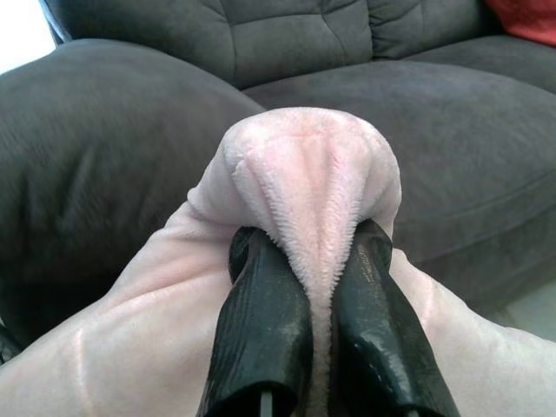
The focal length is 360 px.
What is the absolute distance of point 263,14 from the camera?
715mm

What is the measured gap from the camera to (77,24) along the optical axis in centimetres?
60.8

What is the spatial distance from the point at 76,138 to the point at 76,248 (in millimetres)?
59

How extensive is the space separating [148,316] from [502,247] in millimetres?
453

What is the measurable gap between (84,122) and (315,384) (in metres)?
0.186

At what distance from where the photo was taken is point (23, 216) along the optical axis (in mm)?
177

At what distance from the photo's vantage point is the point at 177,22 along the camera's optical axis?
24.97 inches

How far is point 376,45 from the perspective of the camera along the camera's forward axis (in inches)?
33.98

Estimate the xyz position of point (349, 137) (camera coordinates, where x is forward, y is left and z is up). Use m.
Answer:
(0.079, -0.016, 0.015)

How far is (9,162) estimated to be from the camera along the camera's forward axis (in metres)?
0.174

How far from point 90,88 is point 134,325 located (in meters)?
0.169

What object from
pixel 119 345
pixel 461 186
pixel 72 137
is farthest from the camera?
pixel 461 186

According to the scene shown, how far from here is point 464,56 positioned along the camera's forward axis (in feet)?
2.523

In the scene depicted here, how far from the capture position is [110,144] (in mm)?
190

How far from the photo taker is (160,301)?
11.1 centimetres

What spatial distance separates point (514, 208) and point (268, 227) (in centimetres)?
44.7

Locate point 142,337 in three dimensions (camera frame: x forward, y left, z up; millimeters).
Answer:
(103, 40, -39)

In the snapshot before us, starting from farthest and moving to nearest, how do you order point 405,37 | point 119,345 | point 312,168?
point 405,37 > point 119,345 > point 312,168

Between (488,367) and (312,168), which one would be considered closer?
(312,168)

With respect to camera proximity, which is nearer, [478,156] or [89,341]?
[89,341]

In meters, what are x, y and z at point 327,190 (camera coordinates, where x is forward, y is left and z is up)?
(0.070, -0.010, 0.003)

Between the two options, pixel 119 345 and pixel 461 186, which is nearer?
pixel 119 345

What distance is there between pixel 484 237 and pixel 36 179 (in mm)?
429
